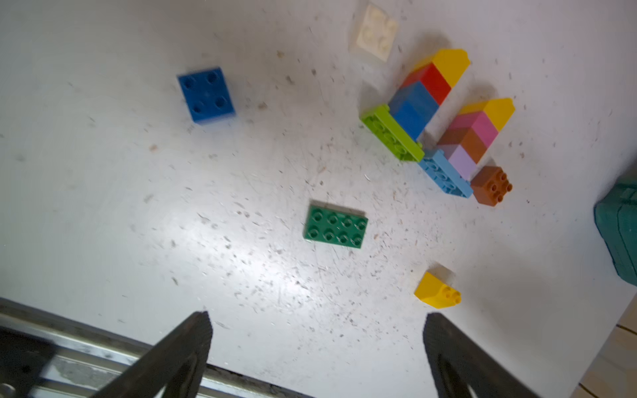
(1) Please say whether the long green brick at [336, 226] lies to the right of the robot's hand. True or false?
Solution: true
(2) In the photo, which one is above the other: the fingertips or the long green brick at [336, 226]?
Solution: In the photo, the long green brick at [336, 226] is above the fingertips.
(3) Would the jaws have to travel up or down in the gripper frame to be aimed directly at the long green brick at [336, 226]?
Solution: It's down.
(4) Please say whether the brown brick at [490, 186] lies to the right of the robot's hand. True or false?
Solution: true
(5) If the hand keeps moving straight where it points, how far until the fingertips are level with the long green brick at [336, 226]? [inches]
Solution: Looks like 4.9 in.
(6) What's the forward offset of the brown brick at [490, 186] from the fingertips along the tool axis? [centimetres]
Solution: About 16.2 cm.
